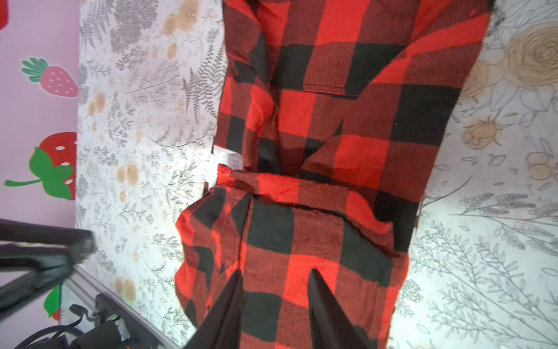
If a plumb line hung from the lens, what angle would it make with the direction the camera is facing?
27 deg

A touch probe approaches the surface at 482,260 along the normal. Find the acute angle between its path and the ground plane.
90 deg

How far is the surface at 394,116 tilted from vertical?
87 deg

